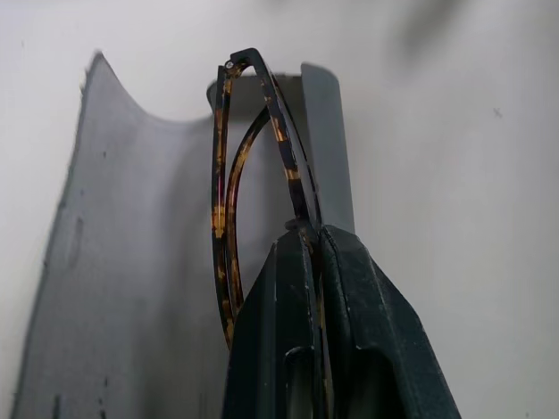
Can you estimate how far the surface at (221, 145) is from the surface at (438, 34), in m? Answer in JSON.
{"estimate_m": 0.132}

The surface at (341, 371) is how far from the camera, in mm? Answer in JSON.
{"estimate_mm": 61}

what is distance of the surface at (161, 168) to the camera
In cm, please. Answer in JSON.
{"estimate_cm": 16.8}

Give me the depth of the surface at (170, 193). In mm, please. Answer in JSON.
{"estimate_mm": 163}

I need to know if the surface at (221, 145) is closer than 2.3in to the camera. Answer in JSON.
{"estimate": false}

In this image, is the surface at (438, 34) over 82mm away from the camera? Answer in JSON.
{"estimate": true}

